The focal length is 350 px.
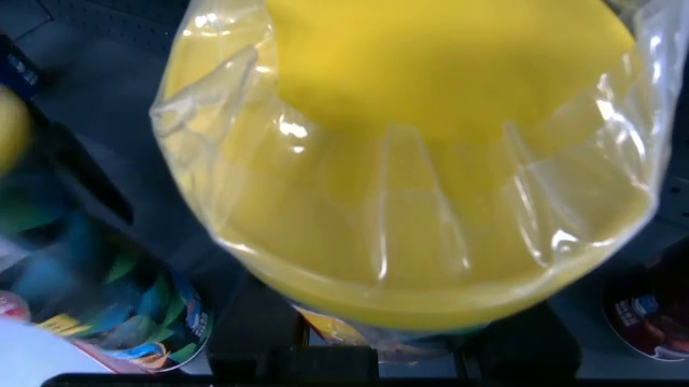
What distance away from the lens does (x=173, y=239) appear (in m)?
0.307

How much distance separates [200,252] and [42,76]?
1.111ft

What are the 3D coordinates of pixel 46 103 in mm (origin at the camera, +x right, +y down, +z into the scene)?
(-349, -105, 414)

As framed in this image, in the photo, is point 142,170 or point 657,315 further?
point 142,170

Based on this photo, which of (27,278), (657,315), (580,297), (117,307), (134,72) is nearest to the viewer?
(27,278)

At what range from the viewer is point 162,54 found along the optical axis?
0.456 metres

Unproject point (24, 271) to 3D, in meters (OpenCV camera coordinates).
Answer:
(-0.124, 0.030, 0.137)

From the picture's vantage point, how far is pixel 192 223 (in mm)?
315

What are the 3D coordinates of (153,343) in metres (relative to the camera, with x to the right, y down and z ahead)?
(-0.111, 0.088, 0.206)

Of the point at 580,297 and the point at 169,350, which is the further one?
the point at 580,297

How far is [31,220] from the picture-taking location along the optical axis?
13.6 cm

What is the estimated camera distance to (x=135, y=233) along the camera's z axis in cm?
31.2

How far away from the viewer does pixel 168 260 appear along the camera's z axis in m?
0.296

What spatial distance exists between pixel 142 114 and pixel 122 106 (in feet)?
0.108

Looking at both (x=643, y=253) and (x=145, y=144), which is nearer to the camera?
(x=643, y=253)

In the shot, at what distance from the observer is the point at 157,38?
436 mm

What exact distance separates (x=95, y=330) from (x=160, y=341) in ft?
0.148

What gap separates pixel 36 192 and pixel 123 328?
0.275ft

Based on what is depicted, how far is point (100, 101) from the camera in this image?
412 mm

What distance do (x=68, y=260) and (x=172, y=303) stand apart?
7.6 centimetres

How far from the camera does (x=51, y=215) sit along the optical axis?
143mm

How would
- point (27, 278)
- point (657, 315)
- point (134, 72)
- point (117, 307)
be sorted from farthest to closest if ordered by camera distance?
point (134, 72) → point (657, 315) → point (117, 307) → point (27, 278)

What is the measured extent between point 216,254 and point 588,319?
0.292m
